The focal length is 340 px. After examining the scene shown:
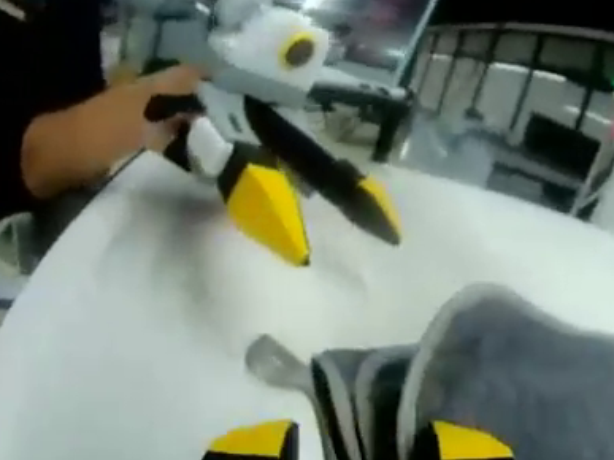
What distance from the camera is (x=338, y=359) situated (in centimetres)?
15.9

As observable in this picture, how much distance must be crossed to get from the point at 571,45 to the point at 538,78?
66.3 cm

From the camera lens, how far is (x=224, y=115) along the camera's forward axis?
192mm

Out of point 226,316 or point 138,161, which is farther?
point 138,161

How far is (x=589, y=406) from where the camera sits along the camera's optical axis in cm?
12.4

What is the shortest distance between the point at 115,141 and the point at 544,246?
0.557 m

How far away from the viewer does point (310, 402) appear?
148mm

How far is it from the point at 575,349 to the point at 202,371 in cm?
23.7

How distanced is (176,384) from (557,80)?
14.156ft

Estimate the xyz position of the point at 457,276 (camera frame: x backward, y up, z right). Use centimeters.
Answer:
(-28.0, -4.1, 13.6)

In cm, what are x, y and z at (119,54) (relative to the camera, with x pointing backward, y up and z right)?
(-375.8, 253.8, -269.2)

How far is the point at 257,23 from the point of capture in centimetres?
19.0

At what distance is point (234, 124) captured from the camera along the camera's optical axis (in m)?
0.191

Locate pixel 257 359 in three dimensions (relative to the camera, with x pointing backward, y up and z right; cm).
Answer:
(-16.6, -6.7, -2.7)

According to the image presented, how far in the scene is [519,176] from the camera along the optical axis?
190.7 centimetres

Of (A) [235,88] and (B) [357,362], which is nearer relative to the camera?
(B) [357,362]

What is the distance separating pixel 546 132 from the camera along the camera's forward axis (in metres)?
2.715

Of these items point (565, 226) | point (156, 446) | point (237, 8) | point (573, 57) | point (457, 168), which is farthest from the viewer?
point (573, 57)

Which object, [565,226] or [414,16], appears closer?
[414,16]

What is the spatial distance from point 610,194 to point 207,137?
9.442 feet

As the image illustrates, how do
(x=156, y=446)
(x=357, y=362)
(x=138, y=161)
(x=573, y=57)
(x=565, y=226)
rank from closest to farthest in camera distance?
(x=156, y=446) → (x=357, y=362) → (x=138, y=161) → (x=565, y=226) → (x=573, y=57)

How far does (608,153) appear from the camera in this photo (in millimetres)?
1776
